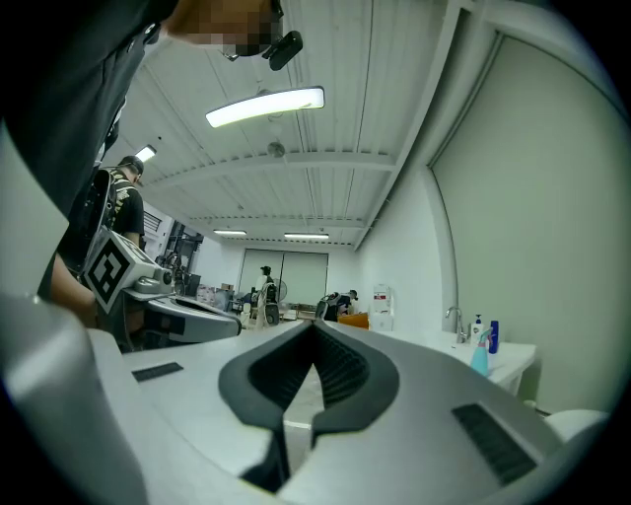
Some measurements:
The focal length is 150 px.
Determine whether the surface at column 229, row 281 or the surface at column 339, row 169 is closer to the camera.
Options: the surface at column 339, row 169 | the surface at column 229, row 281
the surface at column 339, row 169
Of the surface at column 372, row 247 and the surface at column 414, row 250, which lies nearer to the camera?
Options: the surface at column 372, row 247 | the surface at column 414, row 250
the surface at column 414, row 250
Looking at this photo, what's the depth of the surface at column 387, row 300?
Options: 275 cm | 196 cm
196 cm
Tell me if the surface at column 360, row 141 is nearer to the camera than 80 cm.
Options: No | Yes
No
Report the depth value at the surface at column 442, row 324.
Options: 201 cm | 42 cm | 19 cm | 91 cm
91 cm
